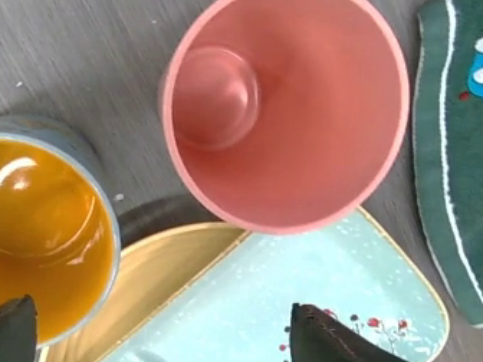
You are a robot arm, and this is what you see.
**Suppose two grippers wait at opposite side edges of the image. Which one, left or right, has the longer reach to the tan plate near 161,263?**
Right.

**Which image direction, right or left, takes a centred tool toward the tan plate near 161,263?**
Left.

